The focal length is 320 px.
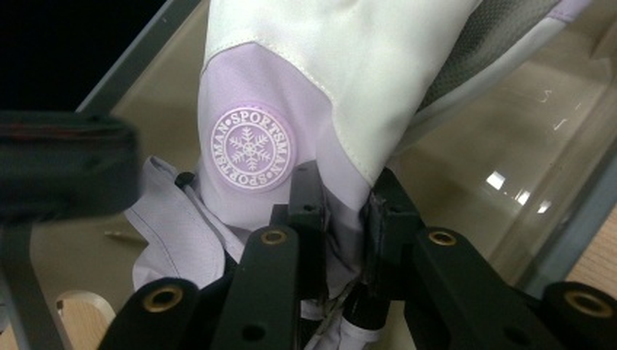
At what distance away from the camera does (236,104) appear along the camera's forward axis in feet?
0.284

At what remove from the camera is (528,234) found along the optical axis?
0.467 ft

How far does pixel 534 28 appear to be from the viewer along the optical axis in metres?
0.078

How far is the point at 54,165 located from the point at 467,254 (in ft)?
0.328

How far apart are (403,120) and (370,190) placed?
0.067 ft

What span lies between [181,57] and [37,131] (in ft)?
0.355

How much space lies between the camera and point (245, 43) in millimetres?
83

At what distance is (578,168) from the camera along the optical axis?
14.4 centimetres

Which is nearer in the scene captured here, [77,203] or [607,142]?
[77,203]

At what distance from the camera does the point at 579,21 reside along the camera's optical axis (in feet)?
0.553

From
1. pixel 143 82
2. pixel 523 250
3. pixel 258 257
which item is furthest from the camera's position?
pixel 143 82

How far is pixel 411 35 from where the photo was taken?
0.071 m

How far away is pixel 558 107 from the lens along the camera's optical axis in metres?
0.157

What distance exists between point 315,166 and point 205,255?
0.144 ft

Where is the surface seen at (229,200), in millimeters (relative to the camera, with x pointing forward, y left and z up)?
(95, 23, -8)

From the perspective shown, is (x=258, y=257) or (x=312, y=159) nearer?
(x=258, y=257)

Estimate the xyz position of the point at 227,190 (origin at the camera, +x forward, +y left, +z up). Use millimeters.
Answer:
(93, 24, -5)

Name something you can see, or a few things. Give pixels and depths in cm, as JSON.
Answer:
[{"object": "round snowflake badge", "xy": [252, 149], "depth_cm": 8.8}, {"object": "glove", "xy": [342, 241], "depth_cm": 8.8}]
